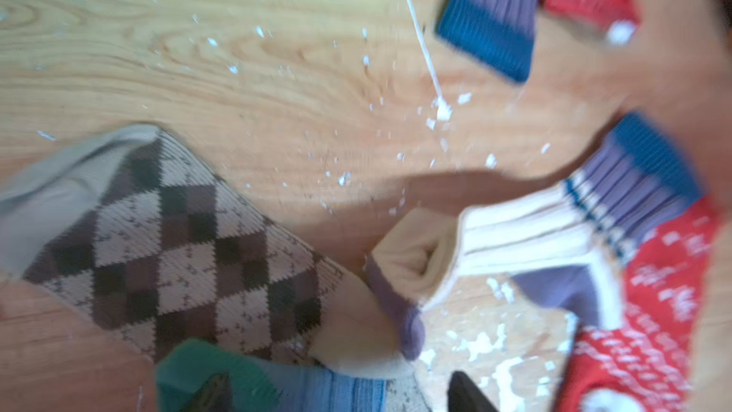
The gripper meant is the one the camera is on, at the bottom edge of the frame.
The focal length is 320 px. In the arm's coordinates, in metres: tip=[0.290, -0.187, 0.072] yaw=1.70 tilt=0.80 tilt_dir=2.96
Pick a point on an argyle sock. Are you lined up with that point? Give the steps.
Argyle sock: at (488, 23)
Spot straight below the gripper: (308, 368)
Gap right in the image ≈ 0.125 m
Gap up in the image ≈ 0.200 m
Image right, in the arm's axes = (cos(yaw), sin(yaw)) = (cos(1.70), sin(1.70)) = (-0.129, 0.992)
Image up, in the arm's axes = (-sin(yaw), cos(yaw)) = (-0.992, -0.129)
Move = gap right × image right + gap up × image up = 0.125 × (-0.129, 0.992) + 0.200 × (-0.992, -0.129) = (-0.215, 0.098) m
Target = tip + move = (0.290, -0.187) + (-0.215, 0.098) = (0.075, -0.089) m
Length of the move = √((-0.215)² + 0.098²) = 0.236 m
Lined up (within 0.02 m)? 0.236 ≥ 0.02, so no
